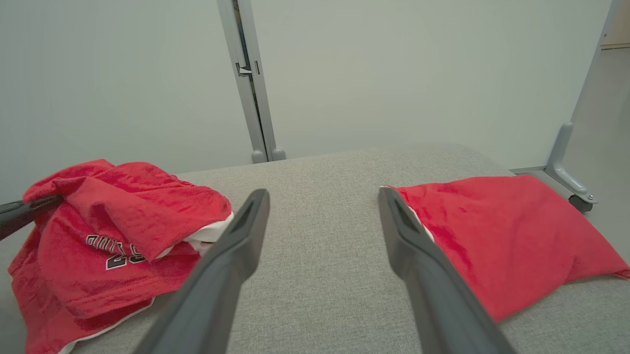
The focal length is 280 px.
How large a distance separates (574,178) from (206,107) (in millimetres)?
1181

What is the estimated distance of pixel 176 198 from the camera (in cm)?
29.2

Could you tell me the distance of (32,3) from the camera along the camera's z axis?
24.20 inches

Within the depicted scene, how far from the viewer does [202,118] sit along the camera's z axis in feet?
2.648

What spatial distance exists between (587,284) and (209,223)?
0.373m

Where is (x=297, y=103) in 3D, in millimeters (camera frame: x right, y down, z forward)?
(-49, -215, 809)

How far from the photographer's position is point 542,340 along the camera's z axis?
0.224 m

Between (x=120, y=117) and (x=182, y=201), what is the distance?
66.9 cm

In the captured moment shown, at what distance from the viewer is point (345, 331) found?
0.243 metres

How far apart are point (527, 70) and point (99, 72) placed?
118.9 cm

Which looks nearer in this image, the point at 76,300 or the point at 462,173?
the point at 76,300

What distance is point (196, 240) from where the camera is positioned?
27.3 centimetres

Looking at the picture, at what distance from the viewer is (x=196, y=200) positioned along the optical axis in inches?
11.82

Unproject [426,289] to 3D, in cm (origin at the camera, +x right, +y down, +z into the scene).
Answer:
(2.8, 2.8, 6.9)

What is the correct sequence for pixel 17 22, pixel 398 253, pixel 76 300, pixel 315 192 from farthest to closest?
pixel 17 22 → pixel 315 192 → pixel 76 300 → pixel 398 253

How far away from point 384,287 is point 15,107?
3.470ft

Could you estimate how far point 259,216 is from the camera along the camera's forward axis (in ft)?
0.309

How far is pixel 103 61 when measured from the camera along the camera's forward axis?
701 mm

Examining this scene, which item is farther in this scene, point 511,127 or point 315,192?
point 511,127

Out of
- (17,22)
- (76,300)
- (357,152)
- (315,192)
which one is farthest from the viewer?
(17,22)

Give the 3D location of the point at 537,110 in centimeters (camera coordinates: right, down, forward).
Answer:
(69.2, -20.6, 83.9)

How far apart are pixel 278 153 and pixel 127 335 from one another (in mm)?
672

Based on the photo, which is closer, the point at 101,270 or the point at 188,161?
the point at 101,270
